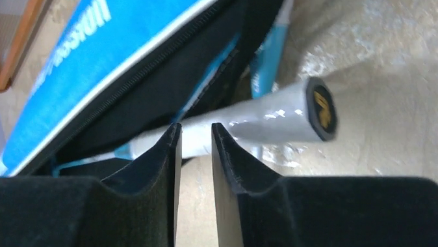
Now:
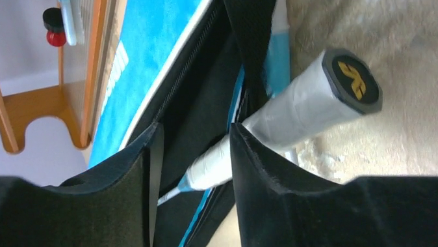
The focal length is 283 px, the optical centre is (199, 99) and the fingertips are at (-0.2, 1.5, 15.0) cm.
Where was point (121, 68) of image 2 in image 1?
[97, 23]
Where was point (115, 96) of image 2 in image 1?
[83, 51]
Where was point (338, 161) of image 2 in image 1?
[296, 152]
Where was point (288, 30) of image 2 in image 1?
[287, 25]
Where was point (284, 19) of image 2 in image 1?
[288, 14]
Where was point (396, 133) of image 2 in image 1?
[356, 137]
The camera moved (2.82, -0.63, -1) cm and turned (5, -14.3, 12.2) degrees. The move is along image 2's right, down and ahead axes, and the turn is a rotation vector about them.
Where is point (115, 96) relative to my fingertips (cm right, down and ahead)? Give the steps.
In image 1: (83, 51)
Lens distortion: small
With the camera's turn undone = (83, 51) rotated by (-5, 14.3, -12.2) degrees = (155, 95)
Shift in x = 155 − 115 = 40 px
Pixels from centre = 155 − 199 = -44 px
Depth = (focal length × move right − pixels from centre × move ahead) / shift = (283 × 2.82 − (-44) × (-1)) / 40 = (798.06 − 44) / 40 = 754.06 / 40 = 18.9 cm
Right of the camera = (x − centre x) × depth / focal length = (115 − 199) × 18.9 / 283 = -5.6 cm
Down from the camera = (y − centre y) × depth / focal length = (96 − 99) × 18.9 / 283 = -0.2 cm
Offset = (right, down, depth) − fingertips = (-5.6, -0.2, 18.9) − (-0.2, 1.5, 15.0) = (-5.4, -1.7, 3.9) cm
Between the fingers? no
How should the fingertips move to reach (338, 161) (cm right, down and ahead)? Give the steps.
In image 1: (296, 152)
Lens distortion: small
With the camera's turn undone = (296, 152) rotated by (-5, 14.3, -12.2) degrees = (401, 154)
Shift in x = 401 − 338 = 63 px
Pixels from centre = 401 − 199 = 202 px
Depth = (focal length × move right − pixels from centre × move ahead) / shift = (283 × 2.82 − 202 × (-1)) / 63 = (798.06 − (-202)) / 63 = 1000.06 / 63 = 15.9 cm
Right of the camera = (x − centre x) × depth / focal length = (338 − 199) × 15.9 / 283 = 7.8 cm
Down from the camera = (y − centre y) × depth / focal length = (161 − 99) × 15.9 / 283 = 3.5 cm
Offset = (right, down, depth) − fingertips = (7.8, 3.5, 15.9) − (-0.2, 1.5, 15.0) = (8.0, 2.0, 0.9) cm
Between the fingers? no
